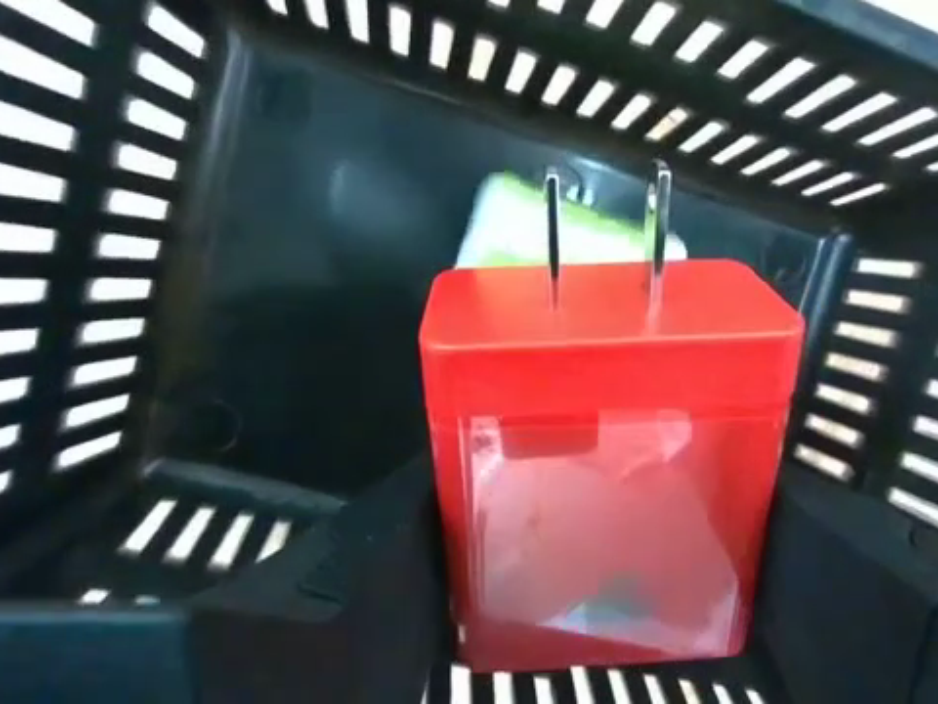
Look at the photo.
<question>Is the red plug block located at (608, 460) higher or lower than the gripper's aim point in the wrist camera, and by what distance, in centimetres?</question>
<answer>1.7 up</answer>
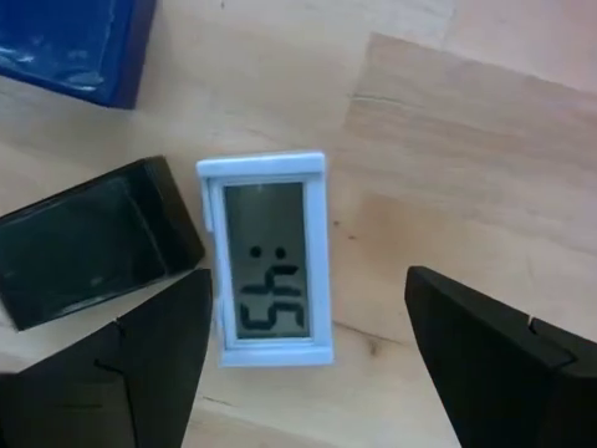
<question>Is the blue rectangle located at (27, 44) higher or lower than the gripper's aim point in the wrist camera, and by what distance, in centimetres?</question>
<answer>6.3 up</answer>
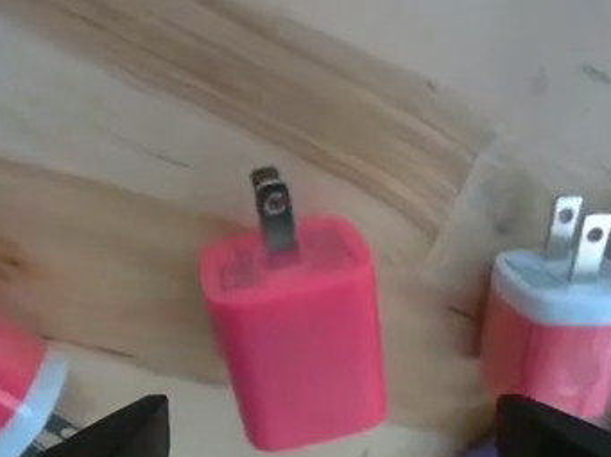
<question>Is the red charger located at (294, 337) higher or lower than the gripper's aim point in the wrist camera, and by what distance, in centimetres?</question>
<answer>1.4 up</answer>
